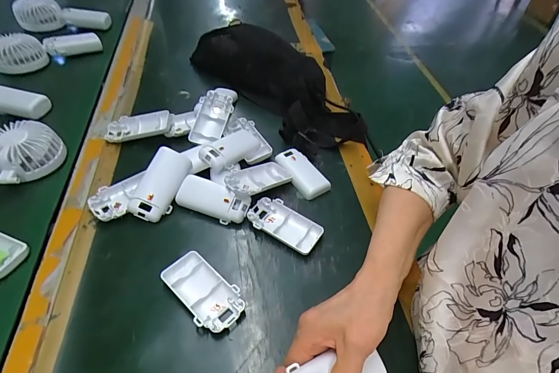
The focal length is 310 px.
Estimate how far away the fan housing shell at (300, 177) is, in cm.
46.1
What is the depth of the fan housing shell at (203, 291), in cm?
33.5
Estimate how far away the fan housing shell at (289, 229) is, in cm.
39.8
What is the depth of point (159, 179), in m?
0.380
